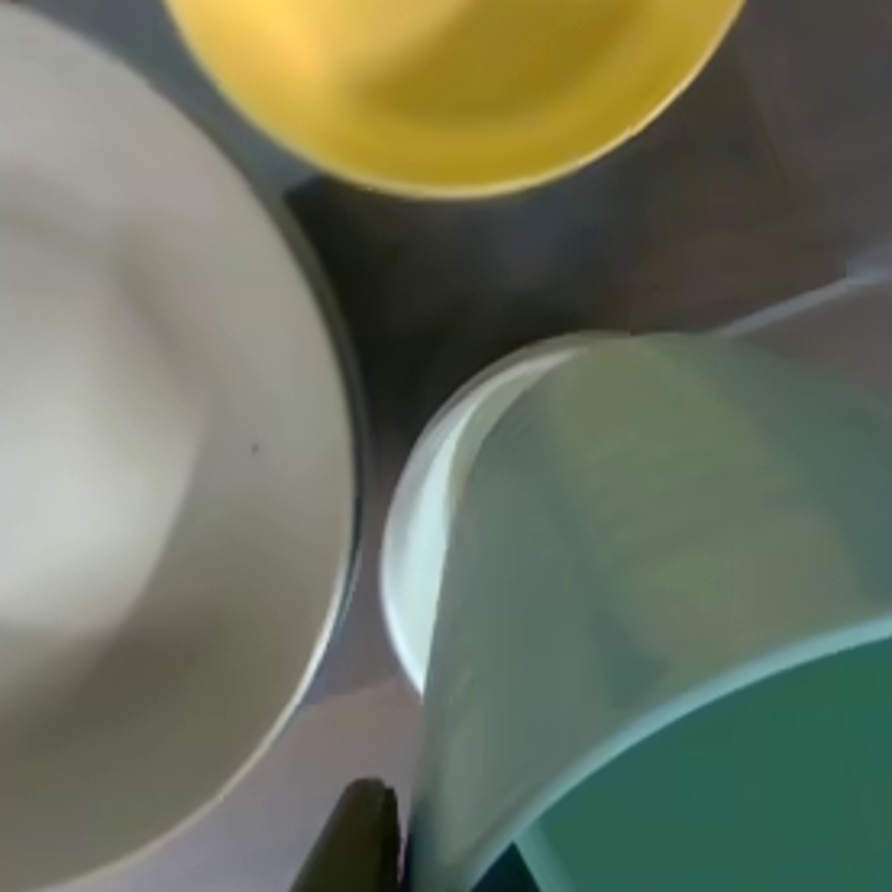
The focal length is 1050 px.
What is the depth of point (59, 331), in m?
0.262
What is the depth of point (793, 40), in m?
0.260
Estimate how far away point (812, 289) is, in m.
0.272
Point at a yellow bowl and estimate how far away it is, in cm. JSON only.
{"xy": [447, 24], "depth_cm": 23.6}
